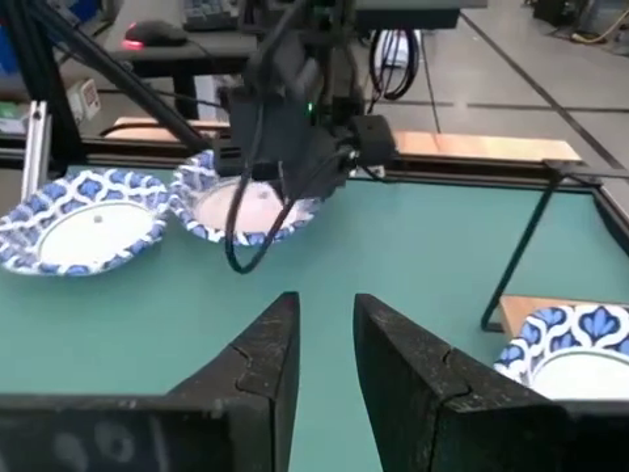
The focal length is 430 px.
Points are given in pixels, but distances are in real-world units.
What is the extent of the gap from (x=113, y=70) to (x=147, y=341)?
1.121 ft

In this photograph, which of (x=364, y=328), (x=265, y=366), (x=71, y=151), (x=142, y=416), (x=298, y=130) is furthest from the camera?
(x=71, y=151)

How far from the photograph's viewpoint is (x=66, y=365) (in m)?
0.375

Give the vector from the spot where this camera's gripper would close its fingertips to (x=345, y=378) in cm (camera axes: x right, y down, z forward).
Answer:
(2.3, 10.9, 27.4)

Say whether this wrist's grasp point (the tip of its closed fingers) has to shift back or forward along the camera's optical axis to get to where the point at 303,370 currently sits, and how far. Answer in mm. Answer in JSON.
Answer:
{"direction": "forward", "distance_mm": 277}

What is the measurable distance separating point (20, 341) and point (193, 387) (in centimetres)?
43.2

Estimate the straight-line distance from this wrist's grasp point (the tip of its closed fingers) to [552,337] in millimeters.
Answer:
282

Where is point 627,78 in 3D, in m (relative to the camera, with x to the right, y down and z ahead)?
(2.519, -1.278, 3.560)

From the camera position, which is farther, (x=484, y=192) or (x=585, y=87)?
(x=585, y=87)

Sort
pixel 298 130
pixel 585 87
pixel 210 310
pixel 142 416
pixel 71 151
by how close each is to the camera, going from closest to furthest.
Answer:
pixel 142 416, pixel 298 130, pixel 210 310, pixel 71 151, pixel 585 87

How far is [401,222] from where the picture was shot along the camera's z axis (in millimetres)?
552

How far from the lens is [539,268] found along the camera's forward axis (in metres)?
0.501

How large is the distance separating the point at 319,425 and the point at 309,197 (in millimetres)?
194

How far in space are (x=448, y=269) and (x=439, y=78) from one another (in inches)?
129.62

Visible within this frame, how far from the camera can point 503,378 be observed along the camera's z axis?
0.214 feet

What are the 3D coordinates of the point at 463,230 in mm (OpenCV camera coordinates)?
(186, -7, 547)

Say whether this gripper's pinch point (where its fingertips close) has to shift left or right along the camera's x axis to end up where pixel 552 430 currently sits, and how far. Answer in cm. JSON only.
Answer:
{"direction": "right", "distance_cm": 1.8}

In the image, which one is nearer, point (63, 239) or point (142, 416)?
point (142, 416)

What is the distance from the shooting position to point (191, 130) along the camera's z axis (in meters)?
0.595

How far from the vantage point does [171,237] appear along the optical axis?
51.1 centimetres

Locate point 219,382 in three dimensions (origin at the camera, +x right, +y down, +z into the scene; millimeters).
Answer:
(-14, 22, 62)

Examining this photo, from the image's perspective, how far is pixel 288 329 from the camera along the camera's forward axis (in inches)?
3.22

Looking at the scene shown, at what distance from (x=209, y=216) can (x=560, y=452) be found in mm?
515

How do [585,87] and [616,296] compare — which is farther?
[585,87]

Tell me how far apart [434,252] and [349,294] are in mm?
126

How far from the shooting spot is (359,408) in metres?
0.363

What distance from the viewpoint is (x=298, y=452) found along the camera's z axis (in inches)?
13.05
